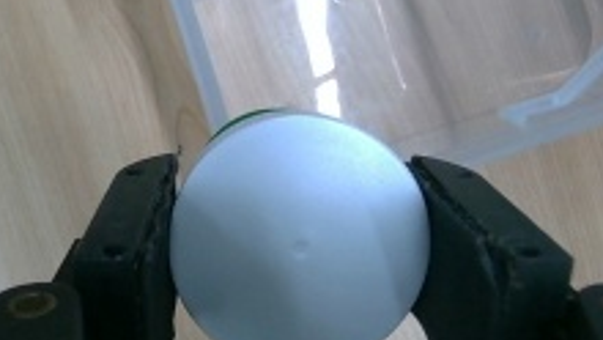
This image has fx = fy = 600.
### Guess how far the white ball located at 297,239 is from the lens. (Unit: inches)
3.5 in

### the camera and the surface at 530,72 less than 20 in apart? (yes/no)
yes

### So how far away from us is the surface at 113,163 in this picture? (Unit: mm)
262 mm

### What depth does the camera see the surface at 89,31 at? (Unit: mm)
259 mm

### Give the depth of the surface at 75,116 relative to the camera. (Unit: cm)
25.9 cm

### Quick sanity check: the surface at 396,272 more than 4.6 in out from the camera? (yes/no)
no

